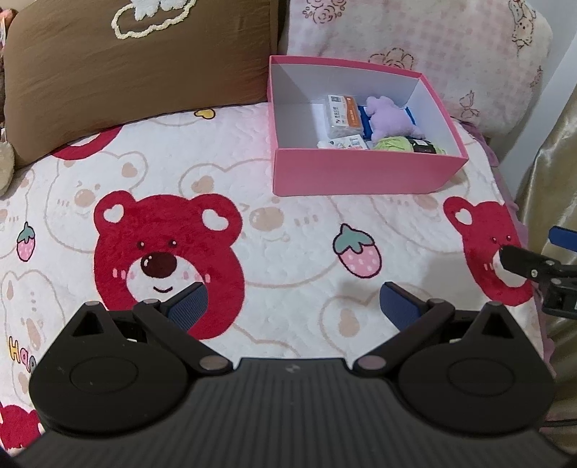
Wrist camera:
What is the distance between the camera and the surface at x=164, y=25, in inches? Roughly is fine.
Around 12in.
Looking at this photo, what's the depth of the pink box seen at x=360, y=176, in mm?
That's 357mm.
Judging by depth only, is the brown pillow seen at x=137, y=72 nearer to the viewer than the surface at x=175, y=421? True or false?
false
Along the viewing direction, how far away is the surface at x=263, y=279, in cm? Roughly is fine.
Depth: 34cm.
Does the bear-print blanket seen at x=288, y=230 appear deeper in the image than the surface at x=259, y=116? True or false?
false
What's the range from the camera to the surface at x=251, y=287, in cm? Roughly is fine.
Maybe 33cm.
